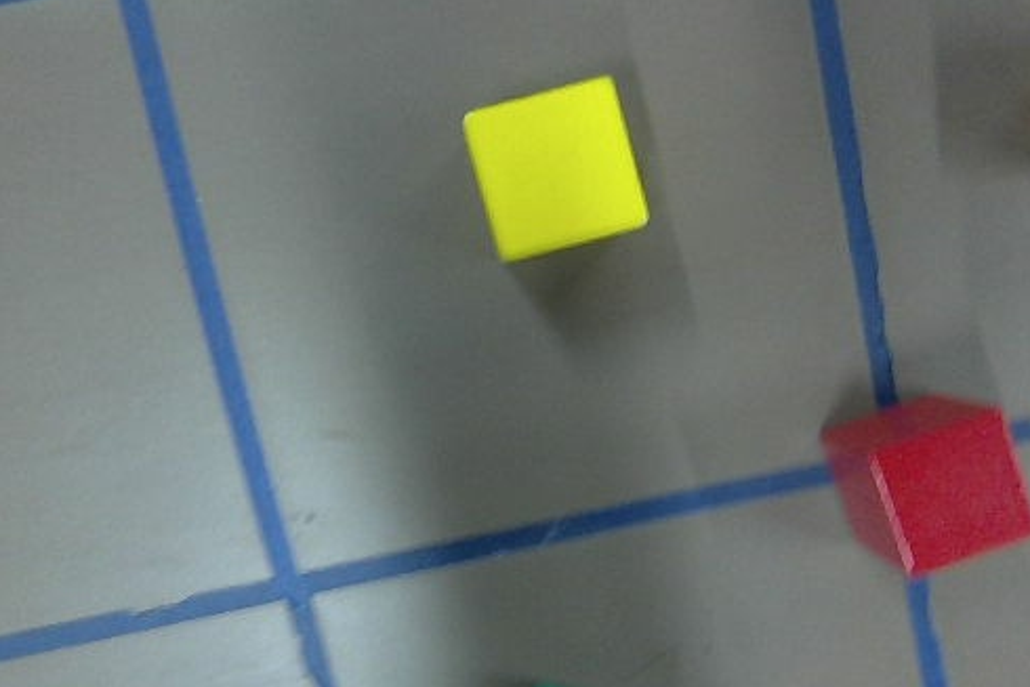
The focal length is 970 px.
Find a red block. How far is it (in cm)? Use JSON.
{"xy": [925, 469], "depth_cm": 32.9}
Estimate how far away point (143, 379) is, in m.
0.364
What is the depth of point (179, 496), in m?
0.370
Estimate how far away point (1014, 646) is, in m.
0.390
